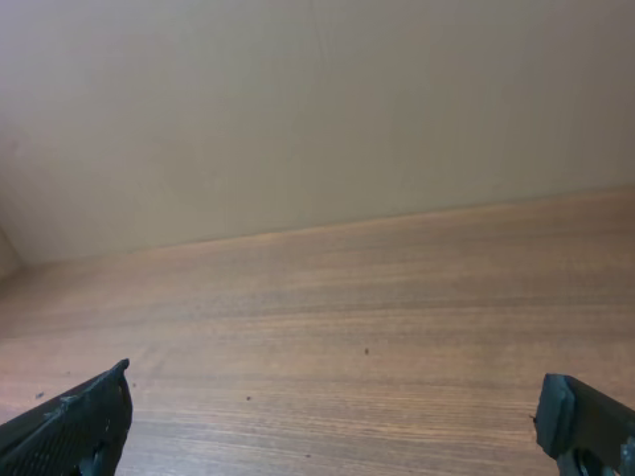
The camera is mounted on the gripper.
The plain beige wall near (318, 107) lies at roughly 24 inches from the camera.
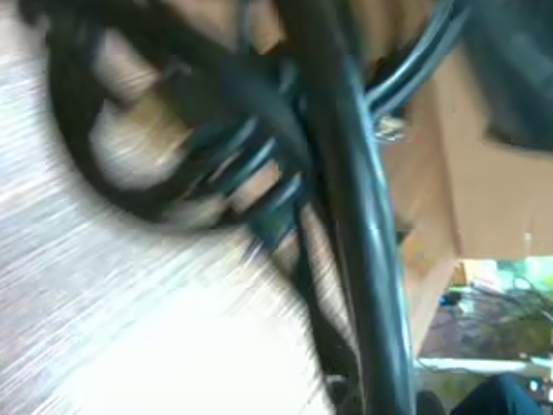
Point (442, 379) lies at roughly 92 inches from the camera.
